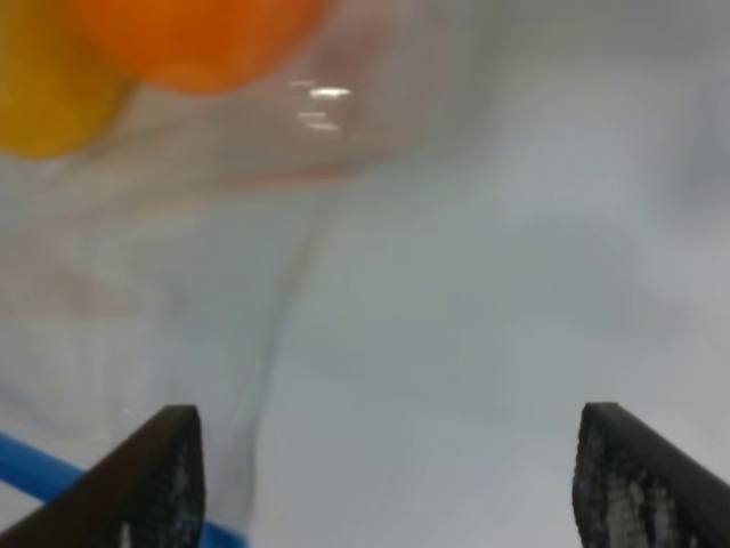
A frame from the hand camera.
- range delta point (89,282) minus point (413,271): 4.4 centimeters
- true distance point (615,156) to point (510,58): 3.3 centimeters
- camera-to-point (673,204) distance: 14.2 centimeters
- viewer distance to point (102,250): 20.6 centimeters
- camera depth of point (510,58): 15.7 centimeters
